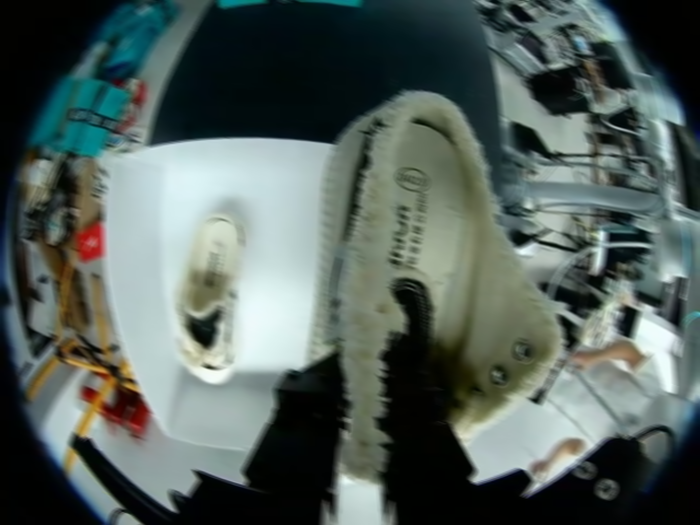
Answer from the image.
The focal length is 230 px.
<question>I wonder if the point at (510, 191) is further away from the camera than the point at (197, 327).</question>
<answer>Yes</answer>
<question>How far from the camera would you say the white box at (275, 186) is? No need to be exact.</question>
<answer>30 cm</answer>
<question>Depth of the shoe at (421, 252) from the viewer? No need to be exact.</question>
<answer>11 cm</answer>
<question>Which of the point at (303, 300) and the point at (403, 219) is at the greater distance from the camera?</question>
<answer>The point at (303, 300)</answer>
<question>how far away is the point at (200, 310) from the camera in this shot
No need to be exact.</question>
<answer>23 cm</answer>
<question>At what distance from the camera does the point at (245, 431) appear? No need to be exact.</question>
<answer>24 cm</answer>
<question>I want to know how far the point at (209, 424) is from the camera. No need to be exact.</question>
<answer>23 cm</answer>
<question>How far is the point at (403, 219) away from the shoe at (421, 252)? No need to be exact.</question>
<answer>2 cm</answer>
